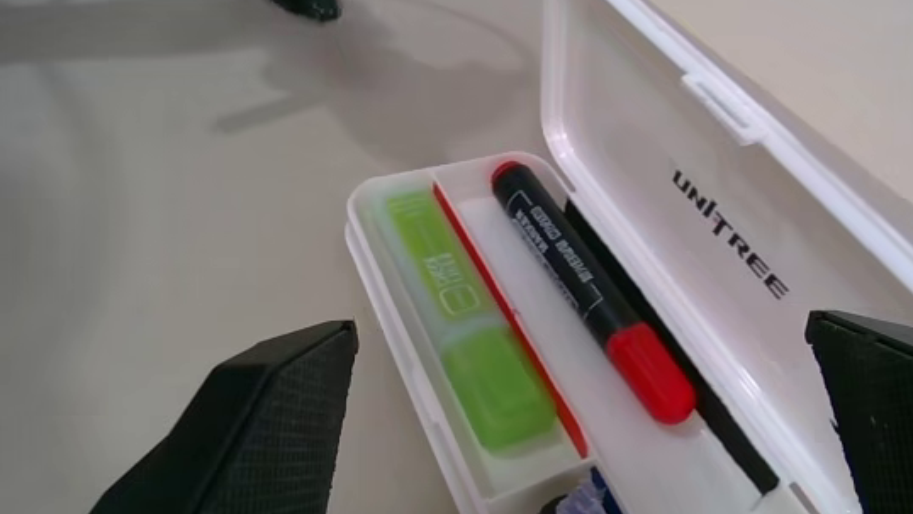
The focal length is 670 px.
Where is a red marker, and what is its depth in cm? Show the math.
Pixel: (632, 343)
Edges: (574, 306), (609, 280)
Size in pixels = sqrt((609 - 574)^2 + (306 - 280)^2) = 44 px
Actual size ≈ 1.6 cm
Depth = focal length * actual size / size in pixels = 670 * 1.6 / 44 = 24.4 cm
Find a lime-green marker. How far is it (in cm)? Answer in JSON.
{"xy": [506, 402], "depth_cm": 20.6}
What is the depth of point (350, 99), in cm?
32.5
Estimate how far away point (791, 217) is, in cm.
18.4
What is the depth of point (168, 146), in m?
0.285
